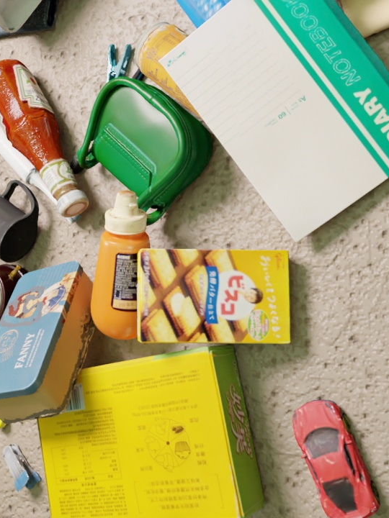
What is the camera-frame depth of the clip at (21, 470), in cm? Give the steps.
Opposite edges: (13, 444), (30, 489)
Actual span across the view ≈ 5.5 cm
Apparent span = √((30 − 13)² + (489 − 444)²) = 48 px
Focal length ≈ 660 px
Distance = focal length × actual span / apparent span = 660 × 5.5 / 48 = 75.6 cm
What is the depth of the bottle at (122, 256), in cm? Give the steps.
Opposite edges: (132, 191), (110, 337)
Actual span across the view ≈ 14.7 cm
Apparent span = √((132 − 110)² + (337 − 191)²) = 148 px
Distance = focal length × actual span / apparent span = 660 × 14.7 / 148 = 65.6 cm
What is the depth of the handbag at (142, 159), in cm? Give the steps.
Opposite edges: (95, 100), (200, 175)
Actual span across the view ≈ 13.3 cm
Apparent span = √((200 − 95)² + (175 − 100)²) = 129 px
Distance = focal length × actual span / apparent span = 660 × 13.3 / 129 = 68.0 cm
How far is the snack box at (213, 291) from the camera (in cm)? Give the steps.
Opposite edges: (137, 295), (290, 295)
Actual span across the view ≈ 14.2 cm
Apparent span = 290 − 137 = 153 px
Distance = focal length × actual span / apparent span = 660 × 14.2 / 153 = 61.3 cm
